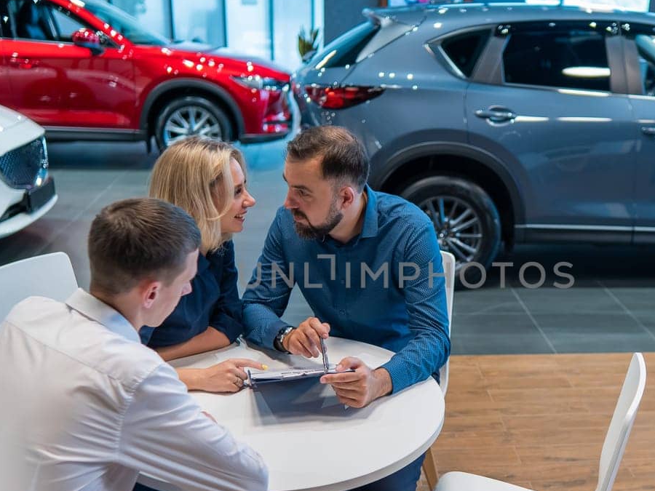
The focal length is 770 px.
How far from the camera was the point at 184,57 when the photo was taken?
687cm

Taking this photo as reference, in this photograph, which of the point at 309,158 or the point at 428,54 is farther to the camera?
the point at 428,54

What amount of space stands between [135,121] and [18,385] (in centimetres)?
585

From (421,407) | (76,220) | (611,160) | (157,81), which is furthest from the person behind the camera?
(157,81)

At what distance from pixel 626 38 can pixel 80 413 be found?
3.92 m

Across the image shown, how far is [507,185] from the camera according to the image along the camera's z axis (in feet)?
14.3

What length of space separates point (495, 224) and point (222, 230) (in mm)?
2462

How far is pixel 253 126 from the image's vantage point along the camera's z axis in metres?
7.03

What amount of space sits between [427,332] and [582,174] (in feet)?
8.18

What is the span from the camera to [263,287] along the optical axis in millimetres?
2453

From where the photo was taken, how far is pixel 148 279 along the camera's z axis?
1.46m

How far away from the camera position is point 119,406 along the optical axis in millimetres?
1326

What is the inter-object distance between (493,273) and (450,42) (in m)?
1.48

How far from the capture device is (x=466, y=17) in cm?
435

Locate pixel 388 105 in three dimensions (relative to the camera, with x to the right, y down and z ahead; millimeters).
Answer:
(343, -768, 4261)

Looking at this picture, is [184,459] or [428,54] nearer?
[184,459]

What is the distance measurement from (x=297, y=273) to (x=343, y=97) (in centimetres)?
207

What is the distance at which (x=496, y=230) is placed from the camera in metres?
4.46

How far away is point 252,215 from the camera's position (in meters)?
5.90

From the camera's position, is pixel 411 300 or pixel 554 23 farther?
pixel 554 23

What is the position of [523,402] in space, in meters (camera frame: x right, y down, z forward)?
(0.86, 0.69, 3.32)

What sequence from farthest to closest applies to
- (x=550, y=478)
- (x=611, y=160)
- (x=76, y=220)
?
1. (x=76, y=220)
2. (x=611, y=160)
3. (x=550, y=478)

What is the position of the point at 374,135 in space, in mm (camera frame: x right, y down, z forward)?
(265, -608, 4291)
